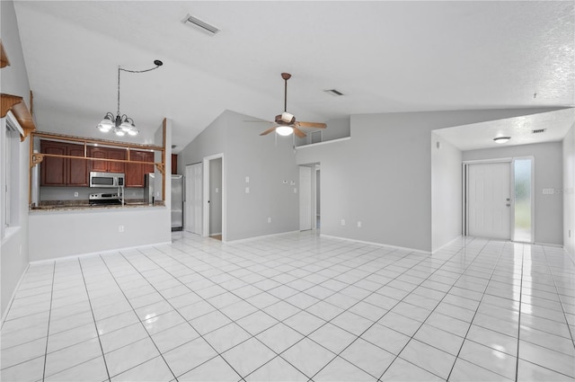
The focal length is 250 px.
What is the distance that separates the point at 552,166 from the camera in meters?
5.30

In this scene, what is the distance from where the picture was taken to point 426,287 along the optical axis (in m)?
3.12

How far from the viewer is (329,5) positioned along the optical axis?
7.13 feet

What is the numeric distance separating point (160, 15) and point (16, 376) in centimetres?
325

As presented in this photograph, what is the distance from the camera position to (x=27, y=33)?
305 cm

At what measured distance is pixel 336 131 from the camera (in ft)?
21.7

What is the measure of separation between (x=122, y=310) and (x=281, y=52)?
3.42m

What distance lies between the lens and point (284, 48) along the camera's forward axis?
303cm

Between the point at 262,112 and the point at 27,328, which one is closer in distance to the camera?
the point at 27,328

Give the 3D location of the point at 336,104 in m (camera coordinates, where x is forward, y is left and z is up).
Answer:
(5.07, -1.00, 1.76)

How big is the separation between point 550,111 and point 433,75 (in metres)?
1.94

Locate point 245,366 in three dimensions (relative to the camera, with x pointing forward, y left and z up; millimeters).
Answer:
(1719, 289, -1214)

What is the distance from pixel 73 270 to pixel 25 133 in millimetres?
2030

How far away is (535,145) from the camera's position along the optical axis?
5488mm

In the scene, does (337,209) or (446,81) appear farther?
(337,209)

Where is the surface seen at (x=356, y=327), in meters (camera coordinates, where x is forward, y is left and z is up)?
(2.20, -0.61, -1.21)

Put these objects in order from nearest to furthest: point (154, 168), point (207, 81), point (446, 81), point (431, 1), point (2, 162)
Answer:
point (431, 1)
point (2, 162)
point (446, 81)
point (207, 81)
point (154, 168)

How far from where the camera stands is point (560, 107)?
134 inches

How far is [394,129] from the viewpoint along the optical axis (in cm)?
511

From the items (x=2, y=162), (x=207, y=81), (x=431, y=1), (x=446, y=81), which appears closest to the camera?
(x=431, y=1)

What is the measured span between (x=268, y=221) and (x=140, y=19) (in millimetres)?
4688

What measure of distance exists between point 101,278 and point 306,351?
314cm

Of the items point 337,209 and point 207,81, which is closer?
point 207,81
